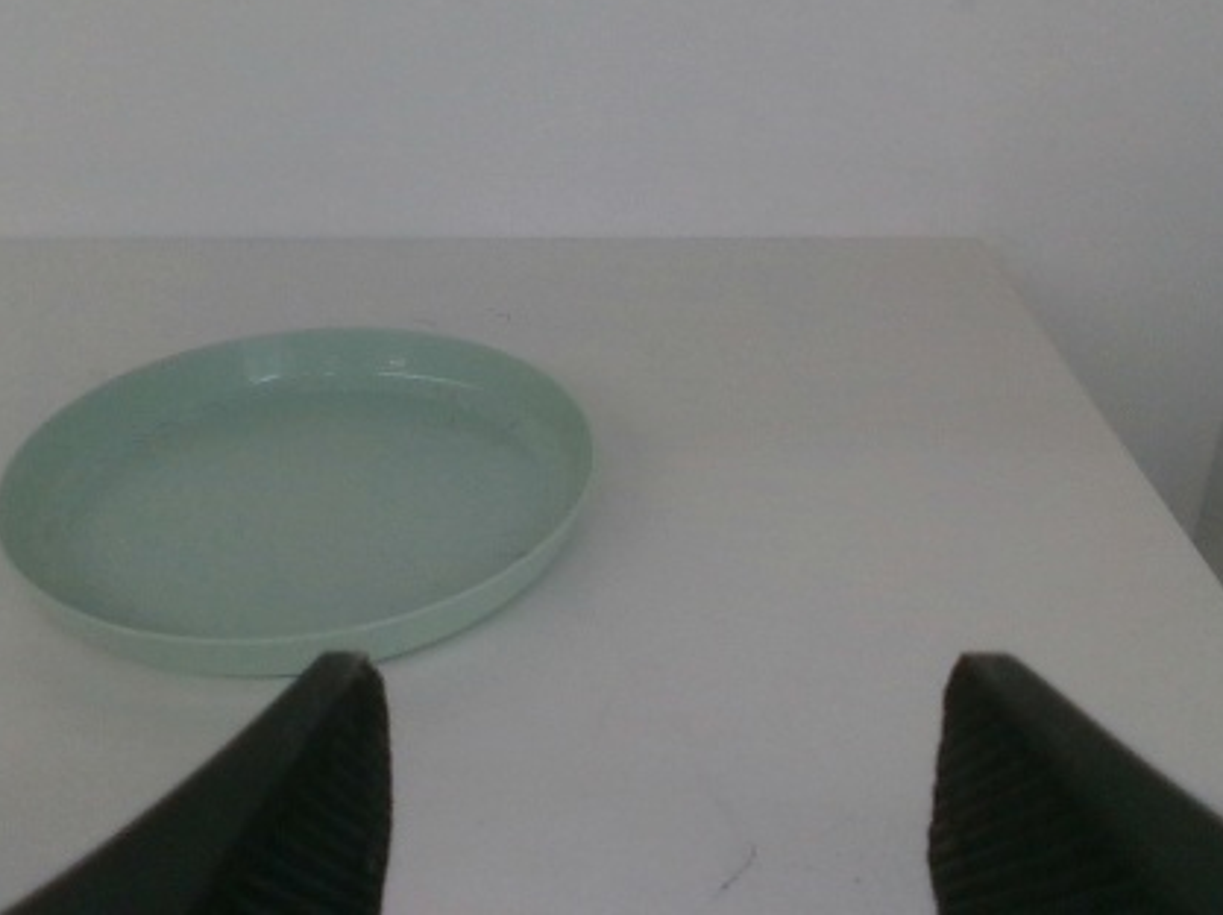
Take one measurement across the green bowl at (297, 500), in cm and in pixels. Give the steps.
Physical size ~ 18.3 cm
Opposite edges: (7, 550), (592, 452)
Apparent size = sqrt((592 - 7)**2 + (550 - 452)**2) = 593 px
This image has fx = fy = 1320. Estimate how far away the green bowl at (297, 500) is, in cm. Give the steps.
Depth = focal length * physical size / apparent size = 1320 * 18.3 / 593 = 40.7 cm
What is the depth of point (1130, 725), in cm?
35.4
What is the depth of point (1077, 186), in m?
0.637
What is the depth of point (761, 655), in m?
0.378
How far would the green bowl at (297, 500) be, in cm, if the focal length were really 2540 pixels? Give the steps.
Depth = focal length * physical size / apparent size = 2540 * 18.3 / 593 = 78.4 cm
